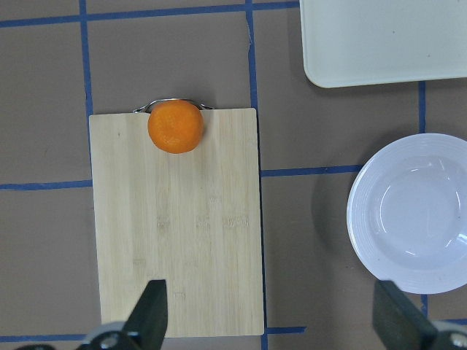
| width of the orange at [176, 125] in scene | 7.1cm. |
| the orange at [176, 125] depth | 43.2cm. |
